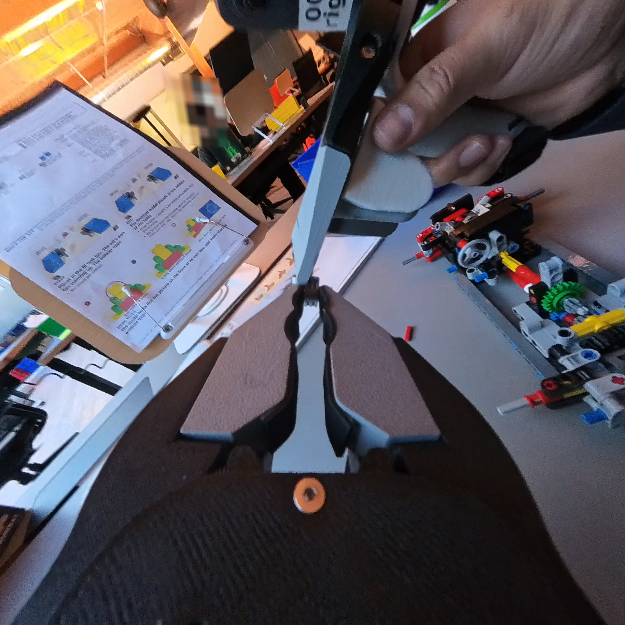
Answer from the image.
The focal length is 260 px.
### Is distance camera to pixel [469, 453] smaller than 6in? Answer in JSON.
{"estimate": true}

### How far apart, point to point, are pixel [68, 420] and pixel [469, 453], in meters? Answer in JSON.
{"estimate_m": 3.572}

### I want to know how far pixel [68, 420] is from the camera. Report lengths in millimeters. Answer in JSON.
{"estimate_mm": 2525}

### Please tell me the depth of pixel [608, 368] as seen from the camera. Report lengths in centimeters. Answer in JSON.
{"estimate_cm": 13.8}

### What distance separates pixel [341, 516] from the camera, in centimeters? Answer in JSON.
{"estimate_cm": 4.7}

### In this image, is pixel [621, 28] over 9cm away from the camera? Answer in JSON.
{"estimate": true}

